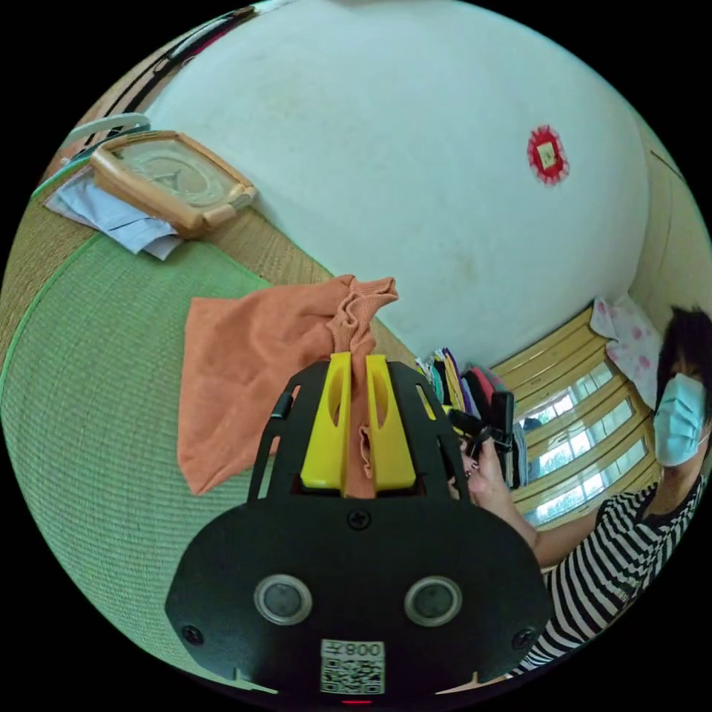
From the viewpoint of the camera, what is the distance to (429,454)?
2.73 inches

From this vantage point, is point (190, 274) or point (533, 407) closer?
point (190, 274)

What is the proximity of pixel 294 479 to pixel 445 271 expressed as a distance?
2.984 ft

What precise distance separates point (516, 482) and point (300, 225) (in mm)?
1527

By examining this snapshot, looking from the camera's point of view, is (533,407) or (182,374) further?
(533,407)

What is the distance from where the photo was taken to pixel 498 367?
1515 millimetres

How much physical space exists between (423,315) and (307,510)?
996 mm

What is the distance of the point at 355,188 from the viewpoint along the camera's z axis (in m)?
0.491

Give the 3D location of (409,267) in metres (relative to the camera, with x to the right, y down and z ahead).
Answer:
(0.199, -0.362, 0.740)

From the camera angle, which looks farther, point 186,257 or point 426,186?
point 426,186

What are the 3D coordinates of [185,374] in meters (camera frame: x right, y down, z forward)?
(-0.192, 0.014, 0.187)

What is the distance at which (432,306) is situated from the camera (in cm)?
91.7

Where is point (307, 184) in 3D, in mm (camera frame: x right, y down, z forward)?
(-142, -502, 456)

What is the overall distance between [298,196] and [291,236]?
131mm

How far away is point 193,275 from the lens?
0.818 ft

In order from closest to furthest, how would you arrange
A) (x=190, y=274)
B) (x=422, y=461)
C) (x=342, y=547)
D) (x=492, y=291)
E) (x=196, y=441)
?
1. (x=342, y=547)
2. (x=422, y=461)
3. (x=196, y=441)
4. (x=190, y=274)
5. (x=492, y=291)

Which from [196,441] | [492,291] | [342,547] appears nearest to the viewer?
[342,547]

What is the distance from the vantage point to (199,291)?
252 millimetres

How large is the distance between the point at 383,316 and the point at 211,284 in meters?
0.727

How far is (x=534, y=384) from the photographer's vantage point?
126.0cm

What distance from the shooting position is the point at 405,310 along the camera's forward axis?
90.5 centimetres

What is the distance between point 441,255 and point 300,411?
2.752 feet

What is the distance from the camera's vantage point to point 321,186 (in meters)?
0.470
